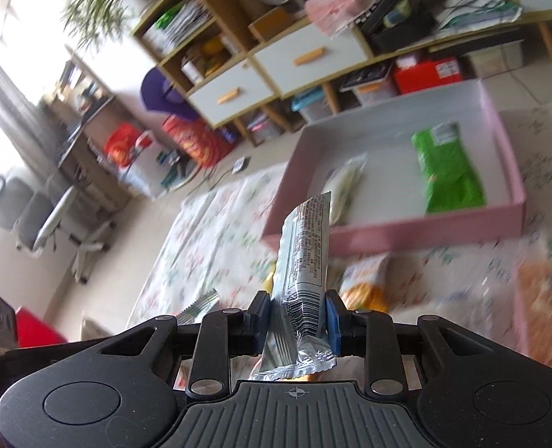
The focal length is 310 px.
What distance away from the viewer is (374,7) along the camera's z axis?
71.1 cm

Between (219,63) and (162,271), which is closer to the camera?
(162,271)

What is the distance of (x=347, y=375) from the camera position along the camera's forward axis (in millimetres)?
217

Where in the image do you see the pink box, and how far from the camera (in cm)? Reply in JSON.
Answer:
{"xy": [396, 234], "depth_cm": 24.5}

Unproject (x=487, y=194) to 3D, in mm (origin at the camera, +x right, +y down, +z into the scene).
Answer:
(199, -28, 240)

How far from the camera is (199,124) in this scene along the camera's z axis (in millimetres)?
1445

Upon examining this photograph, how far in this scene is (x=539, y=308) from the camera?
12.8 cm

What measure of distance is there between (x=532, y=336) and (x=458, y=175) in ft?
0.482

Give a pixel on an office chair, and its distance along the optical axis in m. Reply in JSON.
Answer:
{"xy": [50, 219], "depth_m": 1.725}

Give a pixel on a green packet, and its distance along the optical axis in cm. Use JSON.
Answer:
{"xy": [448, 170], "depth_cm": 23.1}

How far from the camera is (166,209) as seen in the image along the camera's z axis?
1690 mm

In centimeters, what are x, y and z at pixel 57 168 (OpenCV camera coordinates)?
(-189.5, -47.5, 213.7)

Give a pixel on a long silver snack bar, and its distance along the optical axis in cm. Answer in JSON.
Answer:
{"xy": [303, 269], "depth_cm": 12.8}

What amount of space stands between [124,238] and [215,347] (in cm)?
205.1

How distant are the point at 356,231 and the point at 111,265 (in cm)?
191.6

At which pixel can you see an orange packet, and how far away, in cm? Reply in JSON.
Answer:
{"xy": [365, 283], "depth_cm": 24.4}

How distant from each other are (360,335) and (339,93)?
3.858ft

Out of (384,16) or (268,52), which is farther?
(268,52)

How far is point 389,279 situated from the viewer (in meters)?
0.256

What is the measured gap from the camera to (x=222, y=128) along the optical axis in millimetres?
1457

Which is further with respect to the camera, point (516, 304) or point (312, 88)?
point (312, 88)

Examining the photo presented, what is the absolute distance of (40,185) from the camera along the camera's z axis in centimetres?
199.4

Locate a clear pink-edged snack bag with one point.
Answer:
(536,302)
